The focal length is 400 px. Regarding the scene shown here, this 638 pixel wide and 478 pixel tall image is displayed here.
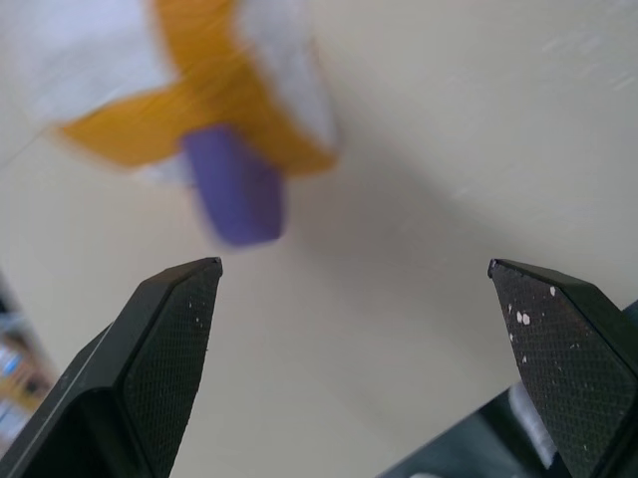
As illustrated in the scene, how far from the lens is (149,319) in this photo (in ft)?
0.220

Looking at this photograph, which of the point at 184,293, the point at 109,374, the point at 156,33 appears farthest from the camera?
the point at 156,33

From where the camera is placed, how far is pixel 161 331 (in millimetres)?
68

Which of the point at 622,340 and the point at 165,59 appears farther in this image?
the point at 165,59

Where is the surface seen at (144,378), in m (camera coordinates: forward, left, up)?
(0.062, 0.028, -0.022)

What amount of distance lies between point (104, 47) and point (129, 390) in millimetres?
142

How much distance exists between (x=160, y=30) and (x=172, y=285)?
0.360ft

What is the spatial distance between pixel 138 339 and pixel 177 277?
0.064ft

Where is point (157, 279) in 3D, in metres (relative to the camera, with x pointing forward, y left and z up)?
(0.080, 0.033, -0.008)

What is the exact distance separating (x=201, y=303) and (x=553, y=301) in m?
0.074

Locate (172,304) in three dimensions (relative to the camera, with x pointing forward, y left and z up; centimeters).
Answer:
(7.4, 2.8, -1.2)

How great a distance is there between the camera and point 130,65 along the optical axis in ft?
0.485

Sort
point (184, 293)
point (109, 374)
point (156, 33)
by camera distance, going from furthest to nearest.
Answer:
point (156, 33)
point (184, 293)
point (109, 374)

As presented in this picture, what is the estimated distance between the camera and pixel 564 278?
0.266 feet

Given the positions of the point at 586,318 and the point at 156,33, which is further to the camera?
the point at 156,33

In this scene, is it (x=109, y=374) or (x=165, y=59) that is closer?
(x=109, y=374)

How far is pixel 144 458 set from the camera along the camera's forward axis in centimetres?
6.3

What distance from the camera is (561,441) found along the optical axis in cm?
7.4

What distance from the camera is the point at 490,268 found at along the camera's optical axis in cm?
10.6

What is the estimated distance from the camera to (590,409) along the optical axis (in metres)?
0.066

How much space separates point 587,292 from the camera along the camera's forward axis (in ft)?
0.245

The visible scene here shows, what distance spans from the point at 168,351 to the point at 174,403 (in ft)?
0.034
